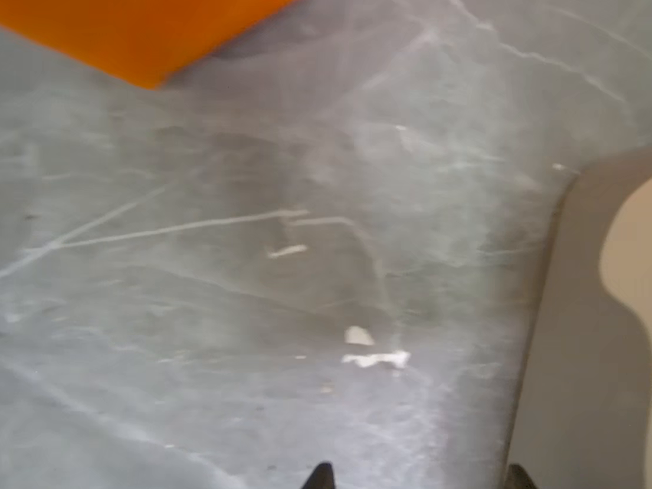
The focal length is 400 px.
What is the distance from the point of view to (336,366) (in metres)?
0.15

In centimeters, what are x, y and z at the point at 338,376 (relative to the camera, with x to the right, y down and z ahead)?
(0.6, 4.6, 14.9)

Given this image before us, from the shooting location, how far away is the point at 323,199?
0.476ft

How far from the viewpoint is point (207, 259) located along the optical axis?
0.505ft

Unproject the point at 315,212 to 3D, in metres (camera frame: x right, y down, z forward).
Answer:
(-0.002, -0.011, 0.146)

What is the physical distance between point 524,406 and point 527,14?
131mm

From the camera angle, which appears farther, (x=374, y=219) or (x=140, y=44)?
(x=374, y=219)

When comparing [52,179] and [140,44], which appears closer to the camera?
[140,44]

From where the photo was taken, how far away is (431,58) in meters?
0.14

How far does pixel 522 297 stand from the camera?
134 millimetres

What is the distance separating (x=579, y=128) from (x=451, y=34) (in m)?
0.06

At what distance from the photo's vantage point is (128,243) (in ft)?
0.52

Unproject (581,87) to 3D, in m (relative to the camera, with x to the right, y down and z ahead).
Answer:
(0.090, -0.053, 0.126)

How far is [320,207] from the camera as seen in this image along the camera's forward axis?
0.14m

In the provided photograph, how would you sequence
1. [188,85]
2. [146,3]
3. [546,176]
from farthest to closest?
[188,85]
[546,176]
[146,3]

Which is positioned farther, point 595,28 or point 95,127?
point 95,127

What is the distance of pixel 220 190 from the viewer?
0.15 metres

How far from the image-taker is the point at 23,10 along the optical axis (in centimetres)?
9.4

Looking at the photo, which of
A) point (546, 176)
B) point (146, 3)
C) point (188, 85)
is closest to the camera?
point (146, 3)

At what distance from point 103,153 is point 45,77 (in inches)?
1.13

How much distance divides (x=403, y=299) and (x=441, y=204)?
1.39 inches

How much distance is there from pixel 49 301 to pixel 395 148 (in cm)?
13.3
